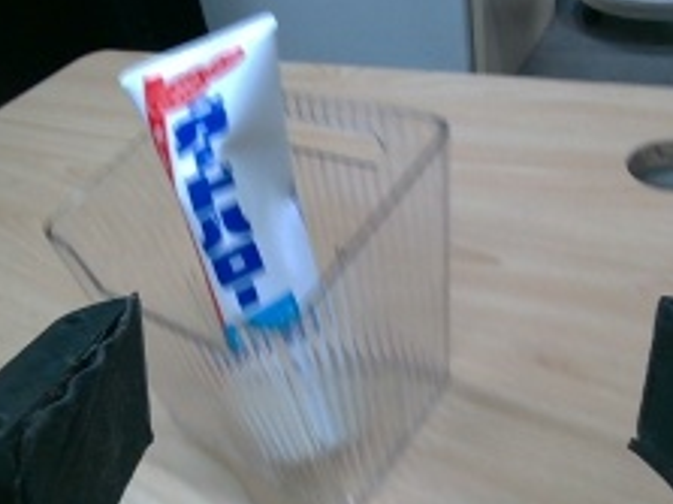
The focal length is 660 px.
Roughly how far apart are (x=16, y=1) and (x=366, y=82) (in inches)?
48.61

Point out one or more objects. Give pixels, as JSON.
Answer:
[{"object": "white toothpaste tube", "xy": [224, 185]}, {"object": "clear square cup", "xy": [363, 303]}]

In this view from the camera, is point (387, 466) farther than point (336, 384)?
Yes

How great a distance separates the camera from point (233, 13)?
1.761 m

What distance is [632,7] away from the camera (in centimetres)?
174.4

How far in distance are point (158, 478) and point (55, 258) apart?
0.632ft

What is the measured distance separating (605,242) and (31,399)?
0.300m

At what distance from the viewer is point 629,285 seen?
0.293 metres

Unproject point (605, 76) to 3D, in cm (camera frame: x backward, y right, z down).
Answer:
(-165.5, 66.9, -43.5)

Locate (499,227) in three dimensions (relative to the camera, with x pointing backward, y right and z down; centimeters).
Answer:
(-34.1, 8.4, -1.2)

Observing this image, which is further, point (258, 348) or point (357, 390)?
point (357, 390)

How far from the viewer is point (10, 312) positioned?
36.7cm

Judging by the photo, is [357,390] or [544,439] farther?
[544,439]

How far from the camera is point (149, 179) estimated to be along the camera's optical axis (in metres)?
0.248

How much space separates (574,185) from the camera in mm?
356

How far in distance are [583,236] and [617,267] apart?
0.026 m

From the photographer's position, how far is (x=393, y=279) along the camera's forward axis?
203 mm

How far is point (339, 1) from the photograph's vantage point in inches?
61.60
